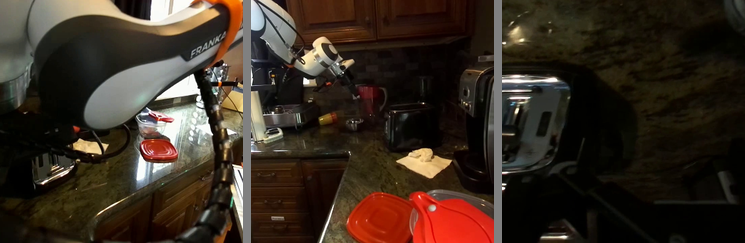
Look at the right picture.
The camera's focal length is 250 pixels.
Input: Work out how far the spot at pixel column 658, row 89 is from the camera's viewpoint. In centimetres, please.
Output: 40.6 centimeters
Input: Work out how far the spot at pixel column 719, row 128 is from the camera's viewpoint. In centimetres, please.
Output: 49.5 centimeters
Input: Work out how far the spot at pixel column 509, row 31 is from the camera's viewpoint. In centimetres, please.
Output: 31.5 centimeters
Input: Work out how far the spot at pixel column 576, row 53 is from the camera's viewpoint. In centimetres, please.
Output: 34.6 centimeters
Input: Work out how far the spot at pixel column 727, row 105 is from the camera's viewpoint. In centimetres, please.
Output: 44.2 centimeters
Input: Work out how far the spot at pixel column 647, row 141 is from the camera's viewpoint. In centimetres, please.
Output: 52.3 centimeters
